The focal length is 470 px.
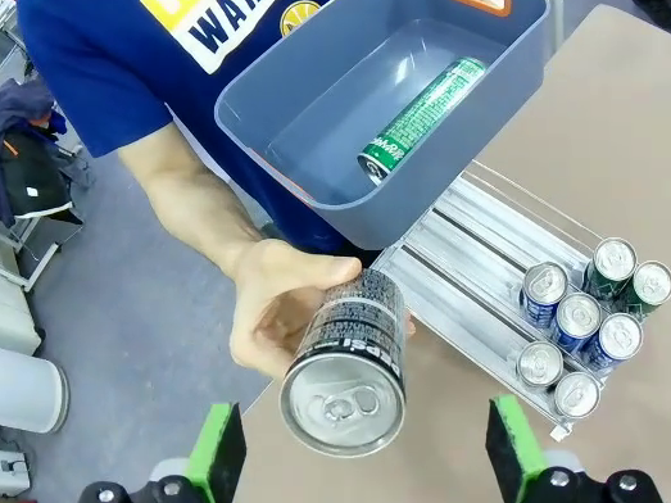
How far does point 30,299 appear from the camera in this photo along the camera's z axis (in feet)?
7.90

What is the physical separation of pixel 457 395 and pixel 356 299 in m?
0.43

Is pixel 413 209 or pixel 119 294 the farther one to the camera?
pixel 119 294

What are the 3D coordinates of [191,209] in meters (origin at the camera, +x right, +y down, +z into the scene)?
(-0.147, -0.043, 0.458)

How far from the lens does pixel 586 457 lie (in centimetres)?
50.7

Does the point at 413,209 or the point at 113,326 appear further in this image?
the point at 113,326

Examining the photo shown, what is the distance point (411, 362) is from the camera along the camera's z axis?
645mm

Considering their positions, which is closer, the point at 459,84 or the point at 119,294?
the point at 459,84

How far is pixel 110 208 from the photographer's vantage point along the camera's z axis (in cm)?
239.9

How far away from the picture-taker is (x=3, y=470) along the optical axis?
5.802 feet

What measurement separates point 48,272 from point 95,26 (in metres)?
2.54

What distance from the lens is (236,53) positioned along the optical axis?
49.3cm

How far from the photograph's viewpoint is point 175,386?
182.0cm

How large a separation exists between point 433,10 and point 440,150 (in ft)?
0.80

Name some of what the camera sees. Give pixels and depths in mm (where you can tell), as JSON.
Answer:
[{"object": "green can", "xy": [422, 121]}, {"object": "black can", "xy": [345, 362], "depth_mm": 181}, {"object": "cans", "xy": [576, 317], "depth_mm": 451}, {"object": "blue tub", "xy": [377, 203], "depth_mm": 327}]

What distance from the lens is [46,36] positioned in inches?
15.09

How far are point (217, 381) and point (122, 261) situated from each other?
893 millimetres

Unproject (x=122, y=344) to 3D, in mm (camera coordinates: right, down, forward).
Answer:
(-1015, 432, 2005)
